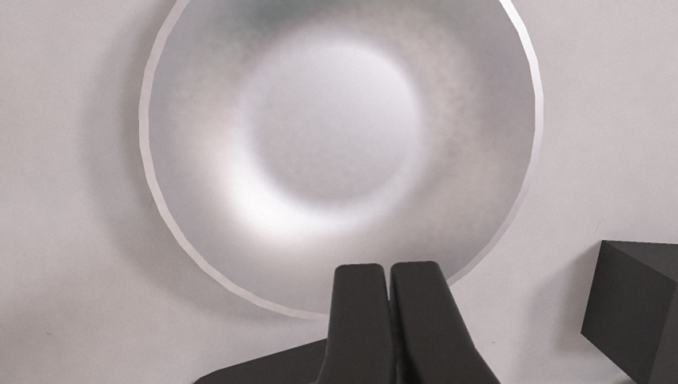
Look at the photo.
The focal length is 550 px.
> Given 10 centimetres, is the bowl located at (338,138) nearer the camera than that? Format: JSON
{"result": false}
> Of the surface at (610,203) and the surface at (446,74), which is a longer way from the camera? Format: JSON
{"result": "surface at (610,203)"}
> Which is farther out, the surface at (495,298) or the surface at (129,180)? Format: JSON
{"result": "surface at (495,298)"}
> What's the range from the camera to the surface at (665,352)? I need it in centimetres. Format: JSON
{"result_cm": 21.0}
